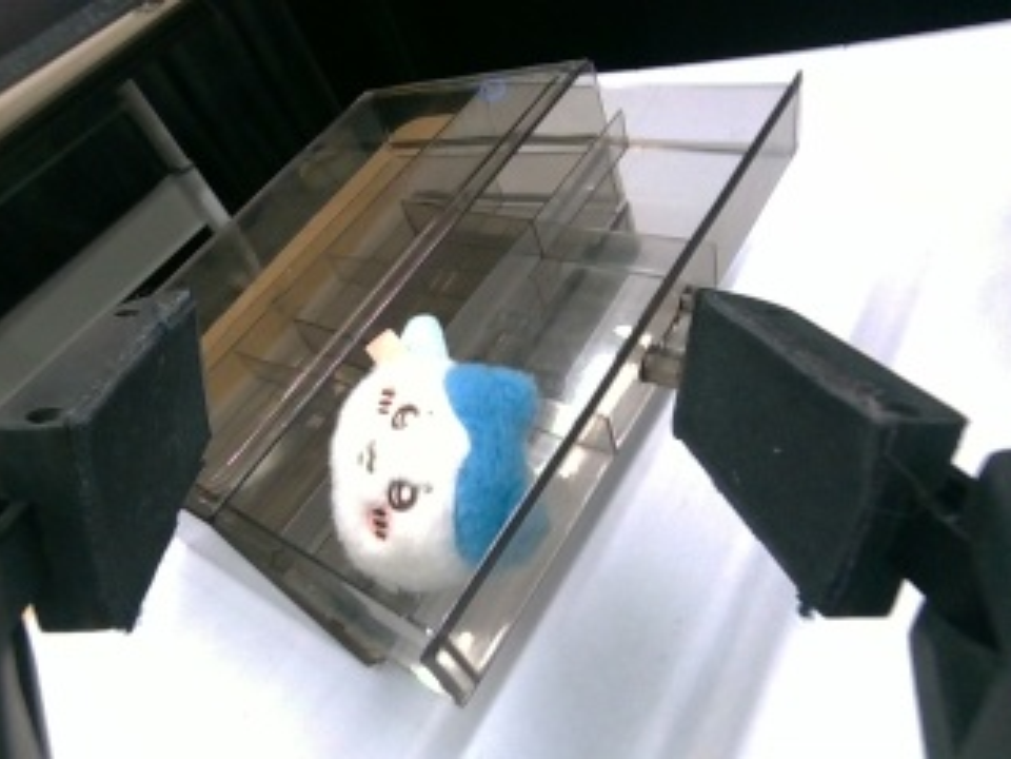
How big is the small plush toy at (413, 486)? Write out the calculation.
True size ≈ 6.0 cm
Endpoints: (370, 574), (474, 365)
Apparent size = √((474 − 370)² + (574 − 365)²) = 233 px
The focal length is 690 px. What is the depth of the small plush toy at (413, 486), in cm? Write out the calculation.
Depth = focal length × true size / apparent size = 690 × 6.0 / 233 = 17.8 cm
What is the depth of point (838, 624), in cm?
20.1
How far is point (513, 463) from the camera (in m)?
0.17
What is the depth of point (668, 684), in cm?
20.8
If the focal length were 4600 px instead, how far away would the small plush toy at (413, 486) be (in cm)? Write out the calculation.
Depth = focal length × true size / apparent size = 4600 × 6.0 / 233 = 118.5 cm
